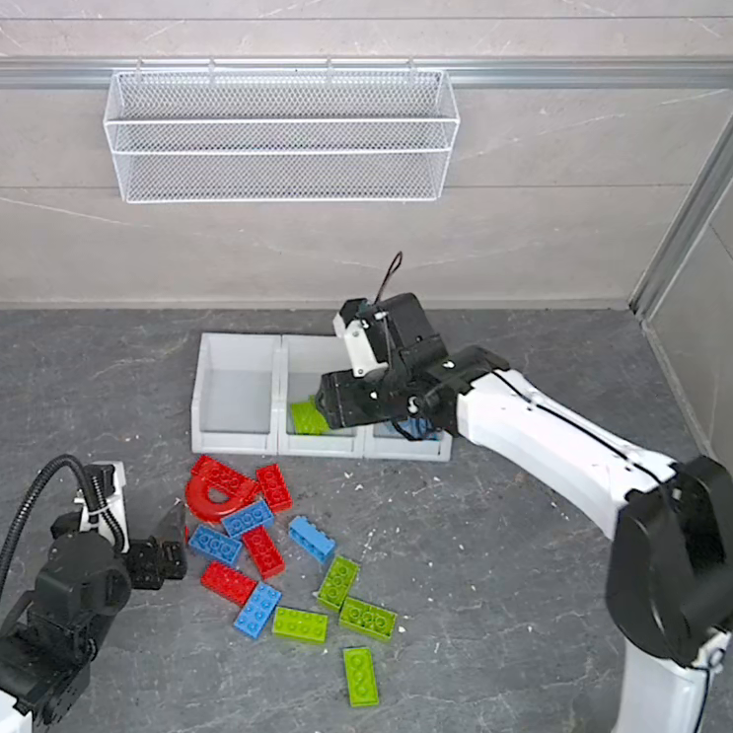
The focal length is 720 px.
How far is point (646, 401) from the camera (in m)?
1.12
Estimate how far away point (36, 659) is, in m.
0.61
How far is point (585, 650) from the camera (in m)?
0.87
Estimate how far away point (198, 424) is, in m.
1.01
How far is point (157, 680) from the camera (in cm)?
84.6
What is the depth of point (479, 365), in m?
0.67
